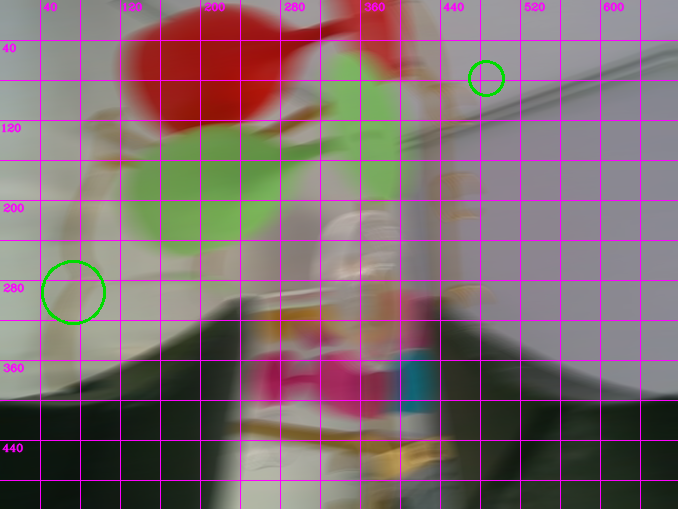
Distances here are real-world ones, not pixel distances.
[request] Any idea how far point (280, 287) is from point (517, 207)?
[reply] about 21.3 in
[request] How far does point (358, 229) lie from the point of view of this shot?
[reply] about 7.1 in
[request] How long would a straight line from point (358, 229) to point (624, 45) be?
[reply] about 31.0 in
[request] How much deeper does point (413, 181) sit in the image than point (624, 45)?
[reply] about 12.0 in
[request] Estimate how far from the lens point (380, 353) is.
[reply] about 7.2 in
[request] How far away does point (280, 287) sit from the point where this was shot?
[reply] about 24.1 in
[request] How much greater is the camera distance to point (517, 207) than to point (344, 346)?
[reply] about 27.3 in
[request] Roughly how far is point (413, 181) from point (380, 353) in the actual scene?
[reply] about 34.1 in
